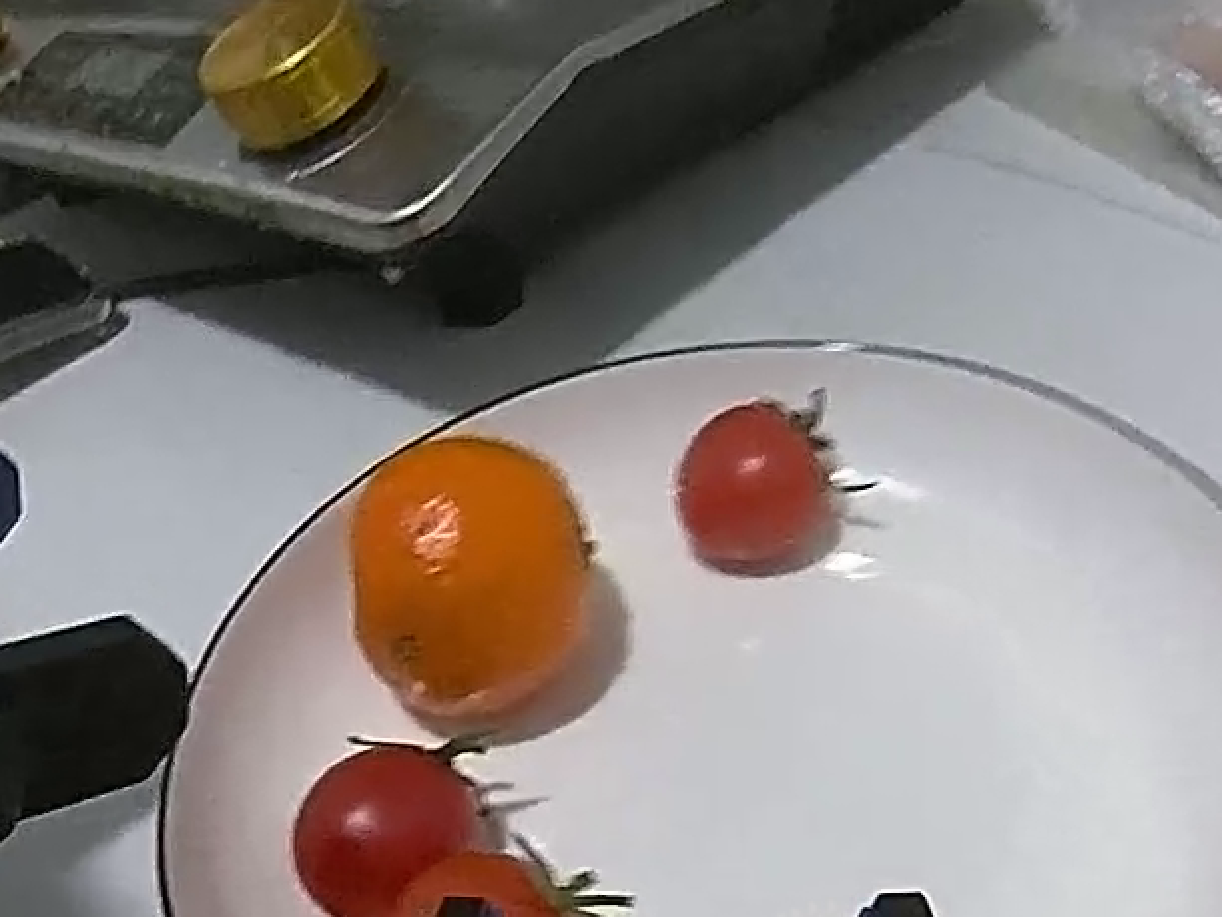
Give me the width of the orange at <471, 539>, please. 3.8 centimetres
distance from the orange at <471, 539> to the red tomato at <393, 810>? 4.3 centimetres
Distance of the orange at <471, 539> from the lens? 18.4 centimetres
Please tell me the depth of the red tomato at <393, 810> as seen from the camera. 16.8 centimetres
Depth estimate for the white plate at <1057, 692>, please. 20.0 centimetres
